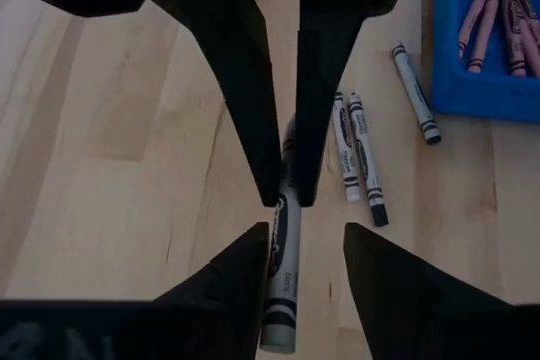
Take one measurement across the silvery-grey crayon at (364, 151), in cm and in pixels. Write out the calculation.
True span ≈ 8.9 cm
Endpoints: (352, 94), (381, 225)
Span in pixels = √((381 − 352)² + (225 − 94)²) = 134 px
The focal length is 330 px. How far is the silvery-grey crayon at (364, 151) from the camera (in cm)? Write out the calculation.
Depth = focal length × true span ÷ span in pixels = 330 × 8.9 ÷ 134 = 21.9 cm
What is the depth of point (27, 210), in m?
0.21
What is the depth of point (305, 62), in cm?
9.0
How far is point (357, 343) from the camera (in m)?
0.18
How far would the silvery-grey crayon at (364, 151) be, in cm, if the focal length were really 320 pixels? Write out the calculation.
Depth = focal length × true span ÷ span in pixels = 320 × 8.9 ÷ 134 = 21.3 cm
